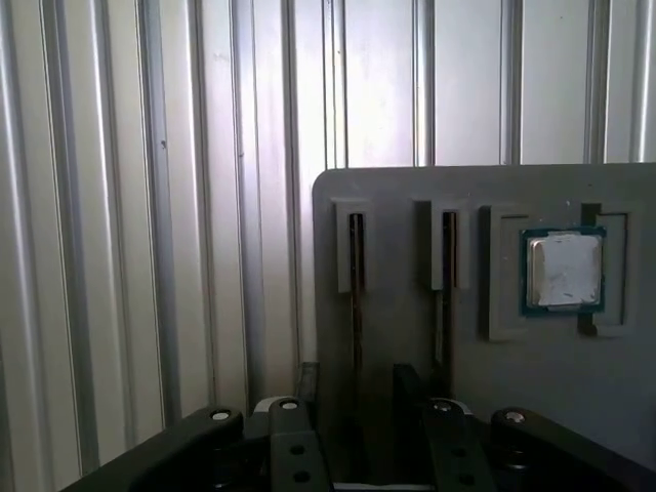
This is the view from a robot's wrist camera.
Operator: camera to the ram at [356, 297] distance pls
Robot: That's 171 millimetres.
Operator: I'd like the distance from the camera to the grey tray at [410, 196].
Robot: Its depth is about 172 millimetres.
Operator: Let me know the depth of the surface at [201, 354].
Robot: 186 millimetres from the camera.
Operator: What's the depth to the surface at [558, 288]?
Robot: 169 millimetres or so.
